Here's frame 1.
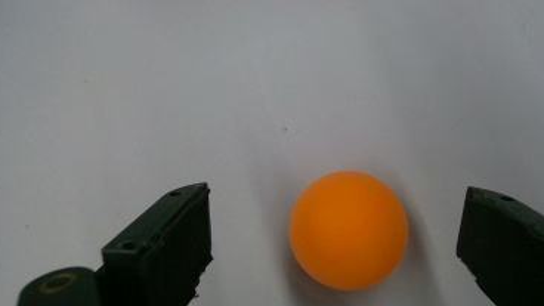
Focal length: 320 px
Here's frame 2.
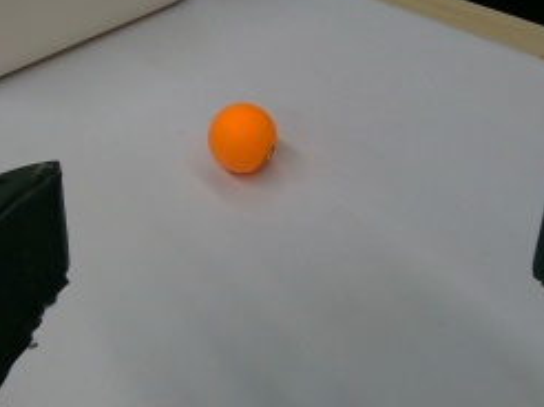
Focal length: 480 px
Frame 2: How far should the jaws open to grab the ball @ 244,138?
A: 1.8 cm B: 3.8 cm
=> B
